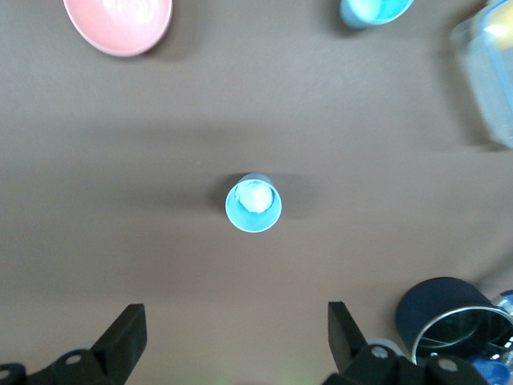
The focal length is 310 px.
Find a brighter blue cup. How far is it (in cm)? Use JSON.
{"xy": [253, 200], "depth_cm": 48.6}
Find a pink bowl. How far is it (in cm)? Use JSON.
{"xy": [120, 27], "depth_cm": 42.1}
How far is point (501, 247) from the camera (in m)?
0.517
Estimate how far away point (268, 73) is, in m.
0.446
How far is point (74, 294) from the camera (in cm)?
57.4
